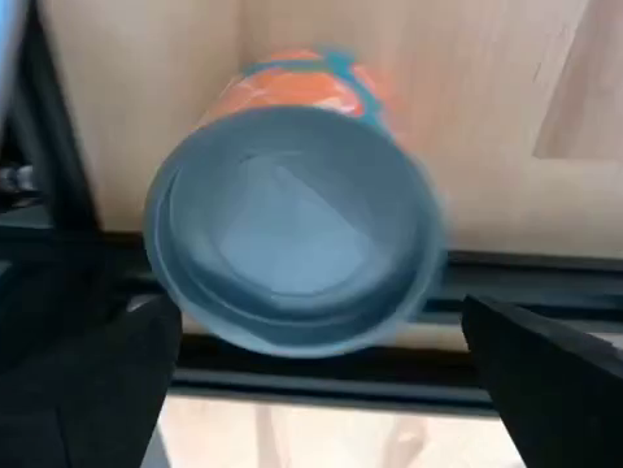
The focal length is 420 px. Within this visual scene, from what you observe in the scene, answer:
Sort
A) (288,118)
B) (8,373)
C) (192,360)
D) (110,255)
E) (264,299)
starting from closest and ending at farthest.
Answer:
(8,373), (288,118), (264,299), (110,255), (192,360)

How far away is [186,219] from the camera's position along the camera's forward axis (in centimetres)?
10.6

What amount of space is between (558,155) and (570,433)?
0.094 metres

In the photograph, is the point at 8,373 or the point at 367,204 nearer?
the point at 8,373

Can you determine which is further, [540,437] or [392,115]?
[392,115]

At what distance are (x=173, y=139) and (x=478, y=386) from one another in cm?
14.9

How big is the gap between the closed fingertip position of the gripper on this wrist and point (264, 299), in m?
0.019

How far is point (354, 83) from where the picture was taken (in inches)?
4.16

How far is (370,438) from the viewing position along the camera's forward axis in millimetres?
216

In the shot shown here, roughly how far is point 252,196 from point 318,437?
0.531 feet

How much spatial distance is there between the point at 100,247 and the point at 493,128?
13.6 centimetres

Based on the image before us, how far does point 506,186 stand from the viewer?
0.475ft

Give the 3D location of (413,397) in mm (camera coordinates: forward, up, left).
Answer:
(174, -67, -42)

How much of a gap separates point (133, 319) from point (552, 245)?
0.146 m

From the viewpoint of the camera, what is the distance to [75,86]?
128 mm

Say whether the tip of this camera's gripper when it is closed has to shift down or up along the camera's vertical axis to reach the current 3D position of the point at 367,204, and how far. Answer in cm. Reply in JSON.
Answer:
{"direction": "up", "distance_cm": 2.6}

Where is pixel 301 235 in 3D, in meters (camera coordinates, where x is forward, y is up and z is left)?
(0.109, -0.001, 0.003)

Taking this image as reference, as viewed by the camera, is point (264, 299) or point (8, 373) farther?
point (264, 299)

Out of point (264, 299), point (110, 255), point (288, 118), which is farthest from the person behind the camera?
point (110, 255)

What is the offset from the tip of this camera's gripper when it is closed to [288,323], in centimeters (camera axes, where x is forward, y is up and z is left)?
(0.8, -0.5, 1.1)

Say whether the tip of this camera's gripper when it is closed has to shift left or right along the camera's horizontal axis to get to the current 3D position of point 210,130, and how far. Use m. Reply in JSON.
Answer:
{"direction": "left", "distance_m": 0.026}

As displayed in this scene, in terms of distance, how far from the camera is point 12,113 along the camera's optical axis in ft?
0.391

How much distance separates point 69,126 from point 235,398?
124mm

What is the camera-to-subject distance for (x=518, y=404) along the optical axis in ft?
0.286

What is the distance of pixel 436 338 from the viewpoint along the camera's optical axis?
171 mm

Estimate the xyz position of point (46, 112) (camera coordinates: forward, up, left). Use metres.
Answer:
(0.128, 0.039, 0.084)

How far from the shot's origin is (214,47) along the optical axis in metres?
0.121
